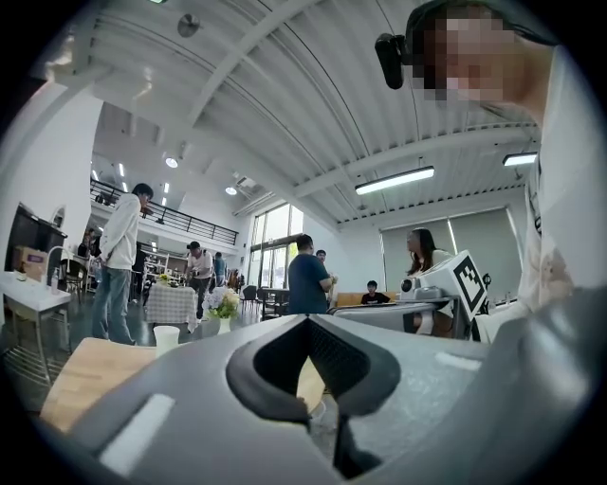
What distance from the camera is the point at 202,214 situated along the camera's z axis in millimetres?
5488

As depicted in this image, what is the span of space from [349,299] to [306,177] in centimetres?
287.4

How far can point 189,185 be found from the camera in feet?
16.486

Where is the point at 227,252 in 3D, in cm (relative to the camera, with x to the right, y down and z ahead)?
(-349.9, 43.6, 594.5)

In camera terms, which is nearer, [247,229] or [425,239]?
[425,239]

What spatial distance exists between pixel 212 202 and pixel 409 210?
7.461 meters

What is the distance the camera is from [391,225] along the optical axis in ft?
10.413

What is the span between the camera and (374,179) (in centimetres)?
220.2

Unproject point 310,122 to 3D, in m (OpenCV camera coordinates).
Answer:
(0.064, -1.415, 1.387)

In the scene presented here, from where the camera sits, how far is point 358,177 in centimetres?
219.2

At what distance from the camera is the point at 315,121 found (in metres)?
1.371

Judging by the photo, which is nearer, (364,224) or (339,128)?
(339,128)

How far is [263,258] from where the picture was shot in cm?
562.9

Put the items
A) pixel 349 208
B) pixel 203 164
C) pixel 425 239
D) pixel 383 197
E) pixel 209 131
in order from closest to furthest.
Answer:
pixel 425 239, pixel 209 131, pixel 383 197, pixel 349 208, pixel 203 164

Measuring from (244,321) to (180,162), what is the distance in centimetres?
665.1

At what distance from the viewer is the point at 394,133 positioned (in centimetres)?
137.4

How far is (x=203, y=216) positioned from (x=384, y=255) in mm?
6999

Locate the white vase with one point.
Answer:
[165, 340]
